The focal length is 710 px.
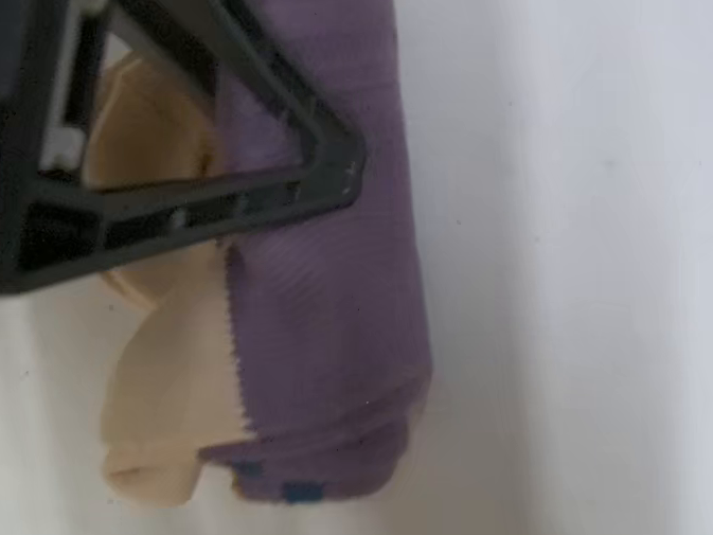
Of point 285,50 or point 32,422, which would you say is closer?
point 285,50

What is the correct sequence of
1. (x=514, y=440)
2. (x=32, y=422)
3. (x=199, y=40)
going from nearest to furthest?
(x=199, y=40) < (x=514, y=440) < (x=32, y=422)

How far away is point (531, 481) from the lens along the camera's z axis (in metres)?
0.165

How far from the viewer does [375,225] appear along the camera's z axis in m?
0.152

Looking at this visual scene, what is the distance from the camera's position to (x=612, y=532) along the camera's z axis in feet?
0.513

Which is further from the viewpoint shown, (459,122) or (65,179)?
(459,122)

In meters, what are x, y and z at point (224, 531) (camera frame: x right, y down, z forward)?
(-0.040, 0.077, 0.220)

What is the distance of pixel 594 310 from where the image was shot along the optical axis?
0.152 m

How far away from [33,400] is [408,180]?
0.574 ft

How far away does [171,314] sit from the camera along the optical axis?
153 mm

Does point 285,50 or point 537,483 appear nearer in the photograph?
point 285,50

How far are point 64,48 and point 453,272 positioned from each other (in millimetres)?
101

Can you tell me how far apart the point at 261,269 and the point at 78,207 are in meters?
0.049

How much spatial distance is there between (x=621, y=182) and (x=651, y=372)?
0.126 ft

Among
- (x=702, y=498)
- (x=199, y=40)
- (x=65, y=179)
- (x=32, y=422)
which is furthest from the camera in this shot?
(x=32, y=422)

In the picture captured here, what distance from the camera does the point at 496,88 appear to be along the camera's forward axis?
0.157 meters

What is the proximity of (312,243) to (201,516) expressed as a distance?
0.119 metres

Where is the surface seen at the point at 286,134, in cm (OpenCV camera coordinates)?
(-1.3, -2.4, 14.2)

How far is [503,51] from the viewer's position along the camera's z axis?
0.509 ft

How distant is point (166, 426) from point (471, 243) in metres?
0.077

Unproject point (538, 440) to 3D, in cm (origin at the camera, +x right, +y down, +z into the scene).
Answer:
(4.3, 3.8, 16.3)

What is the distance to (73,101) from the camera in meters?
0.103

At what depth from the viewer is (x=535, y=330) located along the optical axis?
0.160 m
